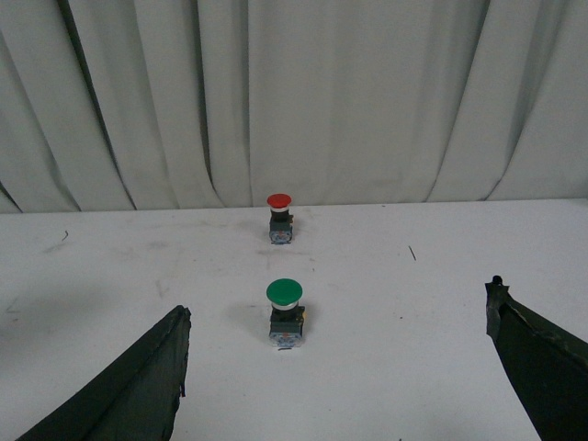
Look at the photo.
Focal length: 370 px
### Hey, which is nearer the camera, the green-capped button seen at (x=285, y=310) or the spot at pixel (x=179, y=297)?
the green-capped button seen at (x=285, y=310)

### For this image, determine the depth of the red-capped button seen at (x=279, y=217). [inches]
22.7 in

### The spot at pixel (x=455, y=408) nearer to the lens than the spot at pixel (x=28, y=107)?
yes

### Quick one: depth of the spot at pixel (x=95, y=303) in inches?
19.4 in

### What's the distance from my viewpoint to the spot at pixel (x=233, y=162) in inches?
25.4 in

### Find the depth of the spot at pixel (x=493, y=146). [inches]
24.6 in

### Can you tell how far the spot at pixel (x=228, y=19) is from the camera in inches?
19.8 in

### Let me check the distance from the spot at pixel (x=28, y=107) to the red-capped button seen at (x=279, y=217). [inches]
18.1 in

